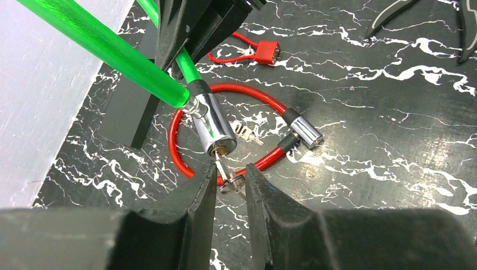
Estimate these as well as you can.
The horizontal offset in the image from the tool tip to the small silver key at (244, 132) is 1.8 centimetres right.
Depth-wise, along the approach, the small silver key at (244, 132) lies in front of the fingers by 16.5 centimetres.
